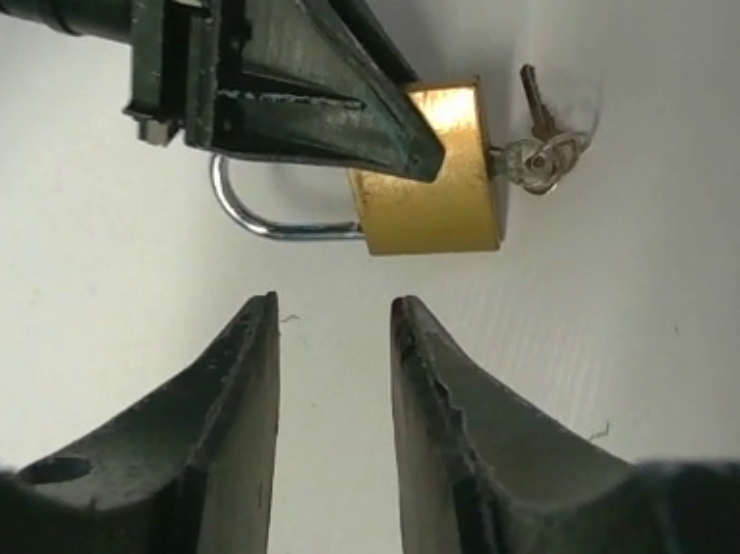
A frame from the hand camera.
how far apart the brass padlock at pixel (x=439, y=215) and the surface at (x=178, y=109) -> around 100 mm
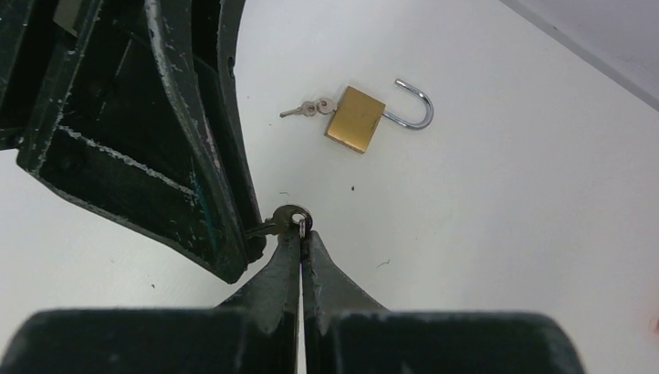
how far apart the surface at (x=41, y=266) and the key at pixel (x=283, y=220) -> around 361 mm
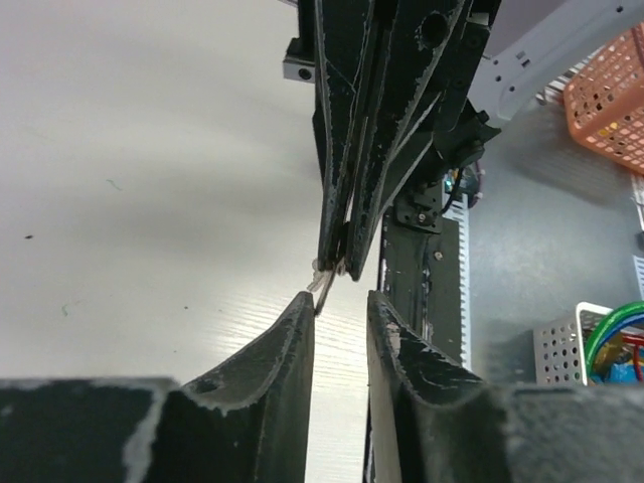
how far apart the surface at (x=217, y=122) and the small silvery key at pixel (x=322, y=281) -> around 433 mm
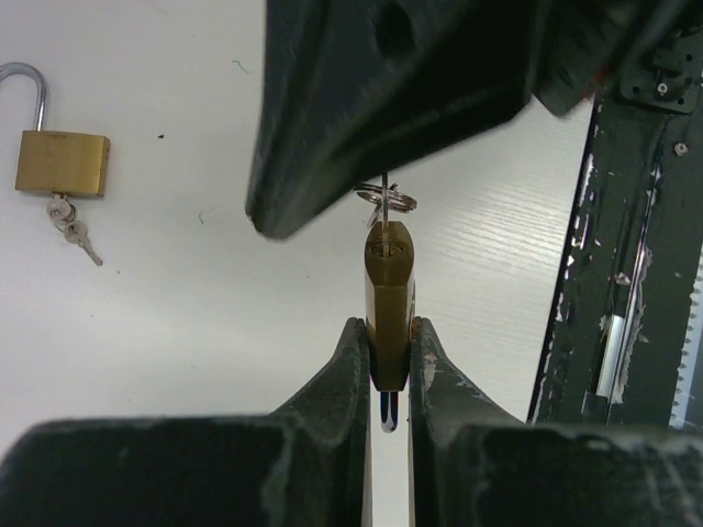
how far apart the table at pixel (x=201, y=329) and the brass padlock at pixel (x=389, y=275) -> around 328 mm
